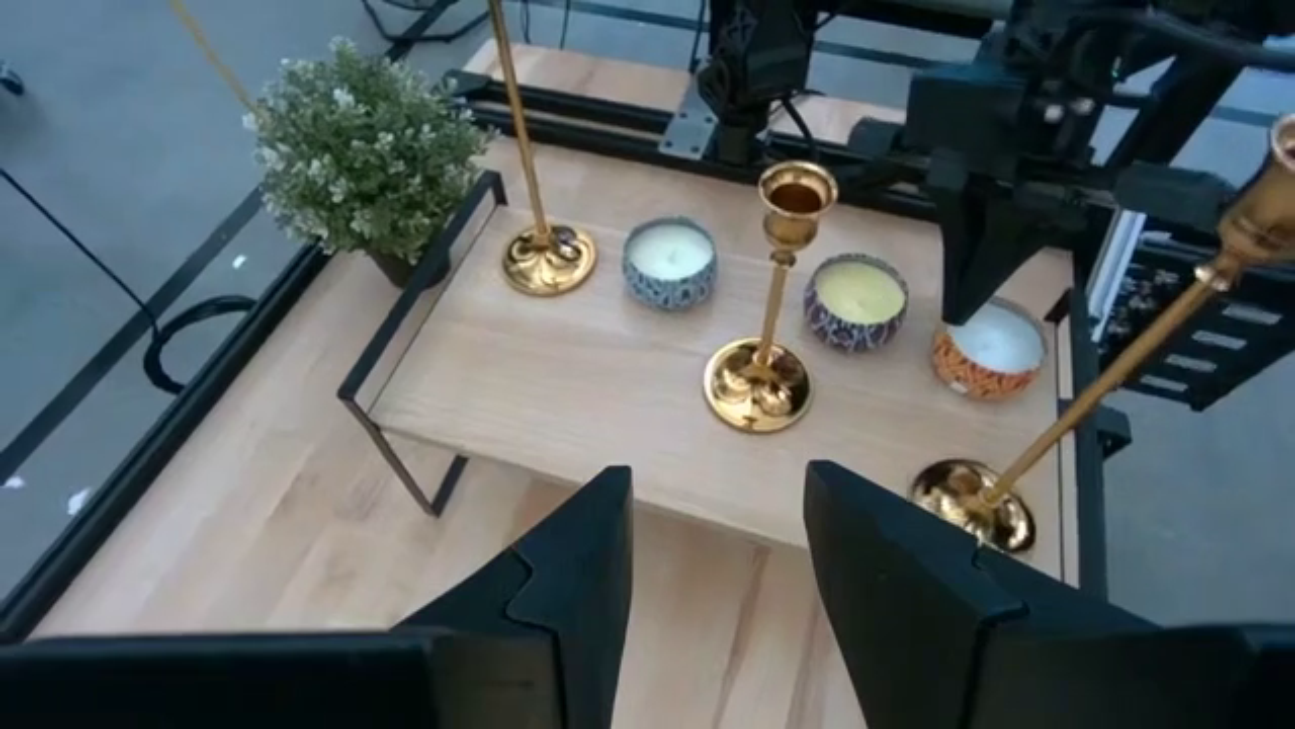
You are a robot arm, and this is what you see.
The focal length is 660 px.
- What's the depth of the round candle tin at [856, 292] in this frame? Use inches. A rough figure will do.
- Roughly 16 in.
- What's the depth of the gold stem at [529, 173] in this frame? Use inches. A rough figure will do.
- Roughly 16 in.
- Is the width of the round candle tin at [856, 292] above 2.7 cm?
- Yes.
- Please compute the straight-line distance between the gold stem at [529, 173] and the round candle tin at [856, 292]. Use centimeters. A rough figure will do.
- Roughly 22 cm.
